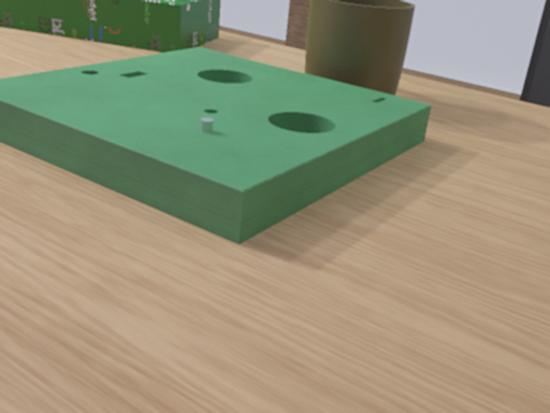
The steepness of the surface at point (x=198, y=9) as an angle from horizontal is 90 deg.
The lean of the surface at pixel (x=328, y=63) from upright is 3 deg.
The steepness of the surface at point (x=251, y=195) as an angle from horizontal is 89 deg.
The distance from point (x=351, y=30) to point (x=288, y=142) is 7 inches.
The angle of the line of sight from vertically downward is 65 deg.
